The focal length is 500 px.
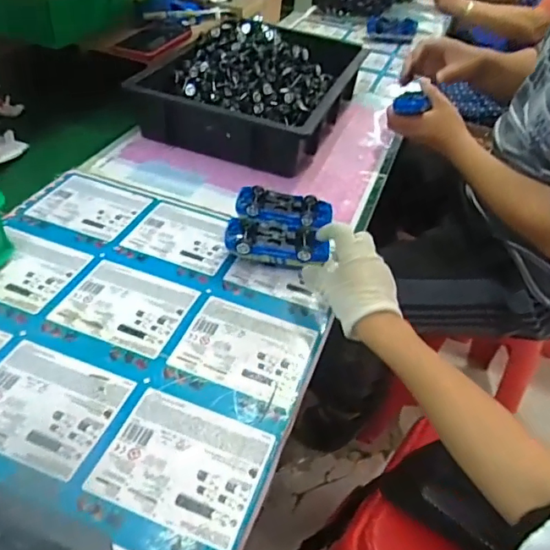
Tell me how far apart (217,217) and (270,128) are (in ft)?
0.529

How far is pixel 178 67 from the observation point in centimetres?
89.5

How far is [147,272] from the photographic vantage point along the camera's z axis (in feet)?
2.023

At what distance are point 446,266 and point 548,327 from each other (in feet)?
0.655

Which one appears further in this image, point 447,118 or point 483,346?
point 483,346

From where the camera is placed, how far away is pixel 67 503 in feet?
1.327

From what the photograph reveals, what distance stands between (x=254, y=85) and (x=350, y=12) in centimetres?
92.3

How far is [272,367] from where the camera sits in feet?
1.734

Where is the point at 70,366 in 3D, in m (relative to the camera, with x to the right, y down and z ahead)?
(-0.205, 0.092, 0.504)

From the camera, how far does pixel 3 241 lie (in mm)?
591

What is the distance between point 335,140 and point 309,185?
0.158 metres

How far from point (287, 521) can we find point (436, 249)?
69.0 centimetres

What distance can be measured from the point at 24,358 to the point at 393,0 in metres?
1.714

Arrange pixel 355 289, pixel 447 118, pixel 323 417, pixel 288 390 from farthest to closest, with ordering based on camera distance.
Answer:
pixel 323 417 > pixel 447 118 > pixel 355 289 > pixel 288 390

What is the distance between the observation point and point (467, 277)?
0.911 m

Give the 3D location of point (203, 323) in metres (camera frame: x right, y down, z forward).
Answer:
(-0.080, 0.054, 0.562)

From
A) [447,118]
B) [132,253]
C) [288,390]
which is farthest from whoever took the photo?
[447,118]

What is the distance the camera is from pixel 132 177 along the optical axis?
30.73 inches

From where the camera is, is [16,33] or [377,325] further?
[16,33]

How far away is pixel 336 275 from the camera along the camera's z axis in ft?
1.896

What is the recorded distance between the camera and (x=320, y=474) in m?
1.193

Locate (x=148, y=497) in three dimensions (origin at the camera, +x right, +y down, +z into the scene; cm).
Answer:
(-10.5, 18.5, 41.8)

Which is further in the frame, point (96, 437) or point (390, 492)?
point (390, 492)
